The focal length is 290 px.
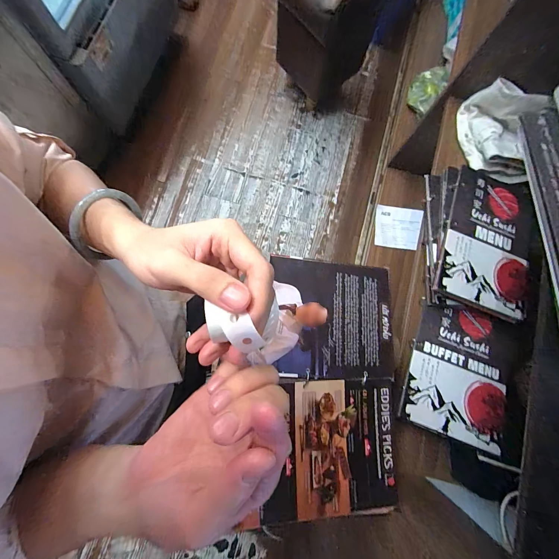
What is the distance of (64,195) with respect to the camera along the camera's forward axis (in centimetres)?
30.9

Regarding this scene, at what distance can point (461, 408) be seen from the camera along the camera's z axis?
0.56m

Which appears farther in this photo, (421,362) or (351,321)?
(421,362)

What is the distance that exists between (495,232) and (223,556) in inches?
48.70

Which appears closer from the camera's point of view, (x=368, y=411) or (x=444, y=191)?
(x=368, y=411)

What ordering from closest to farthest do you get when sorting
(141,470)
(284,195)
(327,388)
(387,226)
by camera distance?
(141,470), (327,388), (387,226), (284,195)

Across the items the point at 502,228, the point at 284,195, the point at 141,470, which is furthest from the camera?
the point at 284,195

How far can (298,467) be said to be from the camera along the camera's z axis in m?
0.42

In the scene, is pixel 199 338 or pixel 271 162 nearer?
pixel 199 338

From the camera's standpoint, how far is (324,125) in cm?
121.5

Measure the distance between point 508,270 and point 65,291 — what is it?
76.0 cm

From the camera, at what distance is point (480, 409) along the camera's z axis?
0.56m

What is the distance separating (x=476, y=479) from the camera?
21.84 inches

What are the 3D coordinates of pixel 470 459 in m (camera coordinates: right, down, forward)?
(0.385, 0.364, 0.577)

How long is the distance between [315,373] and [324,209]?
823mm

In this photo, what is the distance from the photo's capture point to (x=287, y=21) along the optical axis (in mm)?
1219

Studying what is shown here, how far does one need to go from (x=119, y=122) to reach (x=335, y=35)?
3.067 feet

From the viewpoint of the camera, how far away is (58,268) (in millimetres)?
258

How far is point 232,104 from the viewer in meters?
1.21

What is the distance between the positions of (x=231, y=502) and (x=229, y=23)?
1752 mm

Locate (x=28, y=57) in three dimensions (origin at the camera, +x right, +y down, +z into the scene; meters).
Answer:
(-0.606, -0.535, 0.690)

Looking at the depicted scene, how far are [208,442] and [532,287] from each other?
0.71 meters

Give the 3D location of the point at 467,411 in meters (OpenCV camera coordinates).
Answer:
(0.368, 0.259, 0.559)
